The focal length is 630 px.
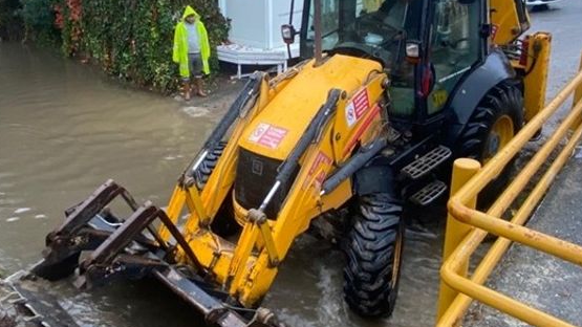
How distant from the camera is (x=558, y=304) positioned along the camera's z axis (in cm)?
339

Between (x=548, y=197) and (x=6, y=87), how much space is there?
30.0 ft

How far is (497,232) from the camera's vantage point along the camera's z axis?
2460mm

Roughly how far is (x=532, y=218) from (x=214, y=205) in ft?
7.40

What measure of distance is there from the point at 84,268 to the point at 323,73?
7.70 feet

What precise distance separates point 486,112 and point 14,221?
4594 millimetres

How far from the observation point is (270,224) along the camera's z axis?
3882mm

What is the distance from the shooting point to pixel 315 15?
5.09 metres

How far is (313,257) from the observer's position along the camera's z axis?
17.8 ft

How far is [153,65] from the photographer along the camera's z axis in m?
9.78

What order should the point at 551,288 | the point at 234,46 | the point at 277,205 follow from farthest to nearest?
1. the point at 234,46
2. the point at 277,205
3. the point at 551,288

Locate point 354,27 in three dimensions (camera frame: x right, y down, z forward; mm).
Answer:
(539, -1164, 5324)

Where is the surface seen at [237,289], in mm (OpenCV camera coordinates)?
(-333, 769, 3877)

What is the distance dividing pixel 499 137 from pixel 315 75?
223 centimetres

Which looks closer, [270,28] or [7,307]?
[7,307]

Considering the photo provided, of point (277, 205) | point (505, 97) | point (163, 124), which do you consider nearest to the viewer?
point (277, 205)

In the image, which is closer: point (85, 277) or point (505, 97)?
point (85, 277)

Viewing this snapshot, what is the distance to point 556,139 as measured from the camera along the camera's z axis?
439 centimetres

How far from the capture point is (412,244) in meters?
5.60

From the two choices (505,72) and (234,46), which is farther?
(234,46)

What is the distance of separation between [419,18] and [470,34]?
875 millimetres

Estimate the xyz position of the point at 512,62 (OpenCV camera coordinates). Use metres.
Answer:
(2.41, -1.12, 6.95)

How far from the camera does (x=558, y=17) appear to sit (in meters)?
14.5
